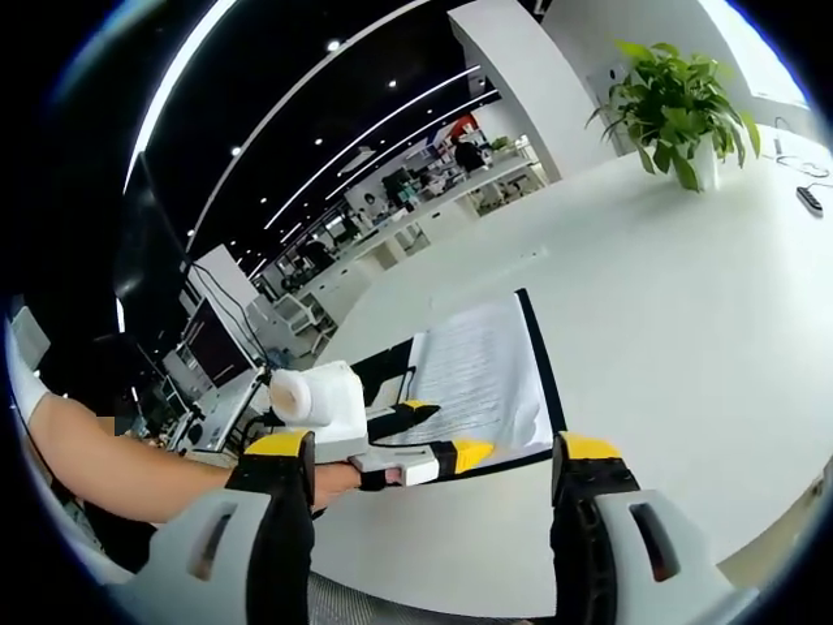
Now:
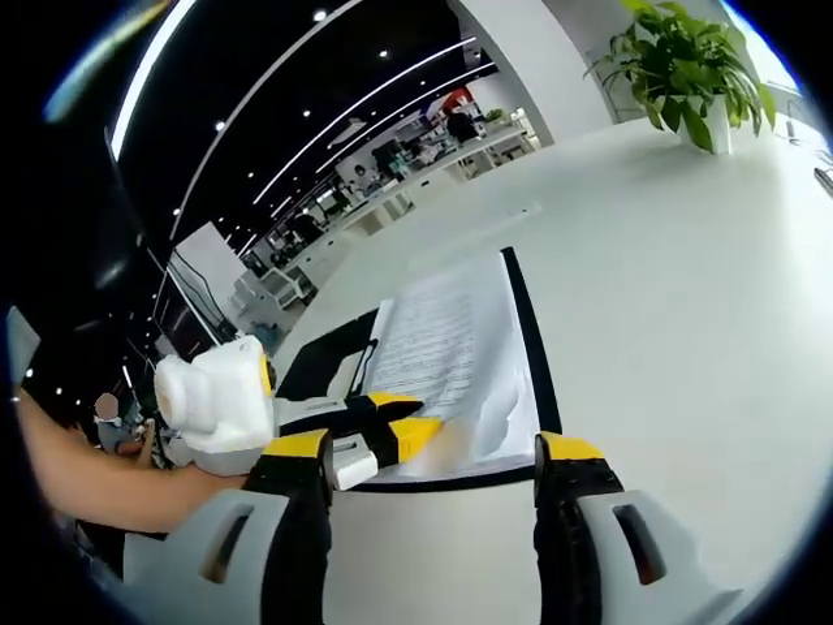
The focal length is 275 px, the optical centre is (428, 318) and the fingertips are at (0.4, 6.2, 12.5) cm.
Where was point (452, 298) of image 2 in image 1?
[478, 333]
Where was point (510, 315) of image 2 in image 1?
[527, 346]
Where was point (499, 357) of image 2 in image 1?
[523, 378]
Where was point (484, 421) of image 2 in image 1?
[515, 423]
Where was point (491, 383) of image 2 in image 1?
[520, 397]
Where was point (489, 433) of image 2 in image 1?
[519, 431]
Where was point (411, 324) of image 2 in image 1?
[445, 354]
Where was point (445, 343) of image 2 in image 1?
[475, 367]
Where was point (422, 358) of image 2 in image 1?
[457, 380]
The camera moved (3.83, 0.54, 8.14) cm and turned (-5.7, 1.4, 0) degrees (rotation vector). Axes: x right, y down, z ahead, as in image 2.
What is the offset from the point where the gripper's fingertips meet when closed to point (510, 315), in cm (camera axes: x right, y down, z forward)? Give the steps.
Match in image 1: (527, 346)
Lens distortion: small
Corrected for the turn = (527, 346) rotated by (5.7, -1.4, 0) degrees = (519, 318)
Disparity in x = 519 - 510 = 9 px, too small to triangulate
Estimated depth ≈ 26.7 cm
Right of the camera ≈ 8.3 cm
Down from the camera ≈ -0.3 cm
From the fingertips = (right, down, depth) - fingertips = (8.3, -0.3, 26.7) - (0.4, 6.2, 12.5) = (7.9, -6.5, 14.2) cm
Between the fingers? no
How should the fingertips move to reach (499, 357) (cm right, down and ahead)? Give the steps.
Match in image 1: (523, 378)
Lens distortion: too large to triangulate
Estimated depth ≈ 22.9 cm
Right of the camera ≈ 6.1 cm
Down from the camera ≈ 3.3 cm
From the fingertips = (right, down, depth) - fingertips = (6.1, 3.3, 22.9) - (0.4, 6.2, 12.5) = (5.7, -2.9, 10.4) cm
Between the fingers? no
